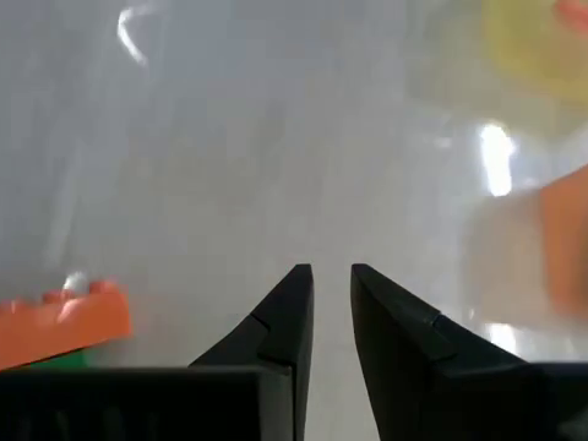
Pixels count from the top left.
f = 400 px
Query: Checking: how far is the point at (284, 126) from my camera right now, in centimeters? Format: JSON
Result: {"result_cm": 24.6}
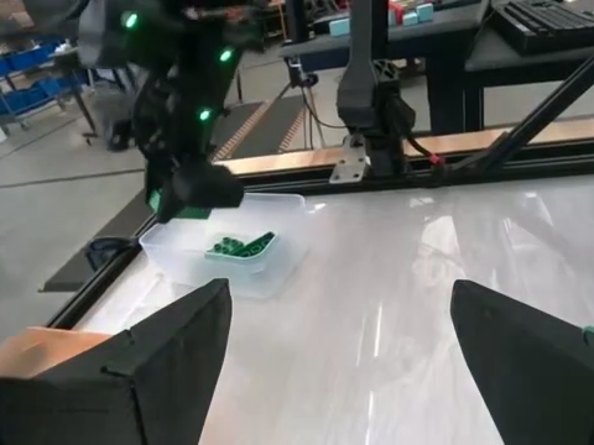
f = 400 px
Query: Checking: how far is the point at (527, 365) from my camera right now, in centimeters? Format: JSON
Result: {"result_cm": 7.5}
